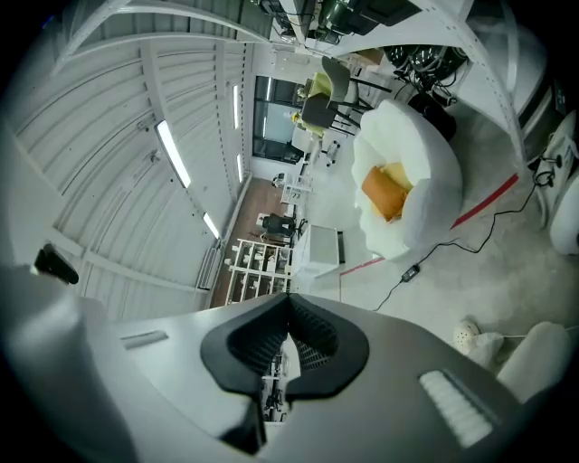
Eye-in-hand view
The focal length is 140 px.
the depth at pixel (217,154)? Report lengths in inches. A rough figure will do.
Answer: 135
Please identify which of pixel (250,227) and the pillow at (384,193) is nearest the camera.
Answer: pillow at (384,193)
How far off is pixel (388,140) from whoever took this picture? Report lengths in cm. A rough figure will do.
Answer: 55
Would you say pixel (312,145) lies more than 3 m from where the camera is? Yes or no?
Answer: No.
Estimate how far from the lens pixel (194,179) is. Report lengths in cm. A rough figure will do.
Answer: 273
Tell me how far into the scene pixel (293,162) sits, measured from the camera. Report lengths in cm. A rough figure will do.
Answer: 602
